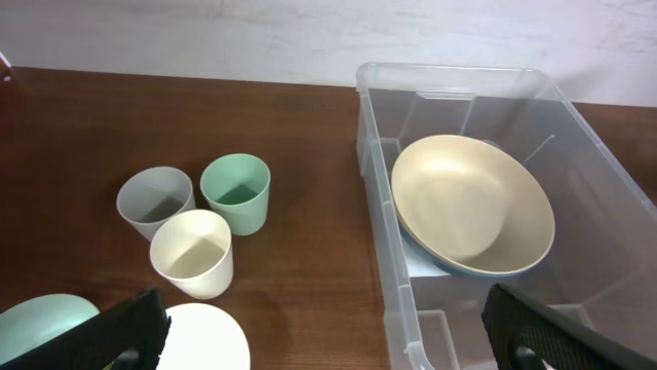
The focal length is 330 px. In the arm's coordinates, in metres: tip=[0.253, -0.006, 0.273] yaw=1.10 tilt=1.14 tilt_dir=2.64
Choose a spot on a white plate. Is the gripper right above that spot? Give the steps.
White plate: pixel (206, 344)
Spot straight below the gripper: below the picture
Gap right in the picture ≈ -0.100 m
Gap up in the picture ≈ 0.051 m
Picture right, in the arm's axes = (cos(yaw), sin(yaw)) = (cos(1.10), sin(1.10)) = (0.454, 0.891)
Picture up, in the arm's axes = (-sin(yaw), cos(yaw)) = (-0.891, 0.454)
Move = gap right × picture right + gap up × picture up = -0.100 × (0.454, 0.891) + 0.051 × (-0.891, 0.454) = (-0.091, -0.066) m
New position = tip + move = (0.253, -0.006) + (-0.091, -0.066) = (0.162, -0.072) m
Length of the move = √((-0.091)² + (-0.066)²) = 0.112 m
Lined up (within 0.02 m)? 0.112 ≥ 0.02, so no
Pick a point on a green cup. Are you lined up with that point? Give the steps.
Green cup: pixel (236, 178)
Spot straight below the gripper: below the picture
Gap right in the picture ≈ -0.100 m
Gap up in the picture ≈ 0.238 m
Picture right, in the arm's axes = (cos(yaw), sin(yaw)) = (cos(1.10), sin(1.10)) = (0.454, 0.891)
Picture up, in the arm's axes = (-sin(yaw), cos(yaw)) = (-0.891, 0.454)
Move = gap right × picture right + gap up × picture up = -0.100 × (0.454, 0.891) + 0.238 × (-0.891, 0.454) = (-0.257, 0.019) m
New position = tip + move = (0.253, -0.006) + (-0.257, 0.019) = (-0.004, 0.013) m
Length of the move = √((-0.257)² + 0.019²) = 0.258 m
Lined up (within 0.02 m)? 0.258 ≥ 0.02, so no
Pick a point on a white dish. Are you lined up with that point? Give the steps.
White dish: pixel (473, 207)
Spot straight below the gripper: below the picture
Gap right in the picture ≈ 0.225 m
Gap up in the picture ≈ 0.242 m
Picture right, in the arm's axes = (cos(yaw), sin(yaw)) = (cos(1.10), sin(1.10)) = (0.454, 0.891)
Picture up, in the arm's axes = (-sin(yaw), cos(yaw)) = (-0.891, 0.454)
Move = gap right × picture right + gap up × picture up = 0.225 × (0.454, 0.891) + 0.242 × (-0.891, 0.454) = (-0.113, 0.310) m
New position = tip + move = (0.253, -0.006) + (-0.113, 0.310) = (0.140, 0.304) m
Length of the move = √((-0.113)² + 0.310²) = 0.330 m
Lined up (within 0.02 m)? 0.330 ≥ 0.02, so no
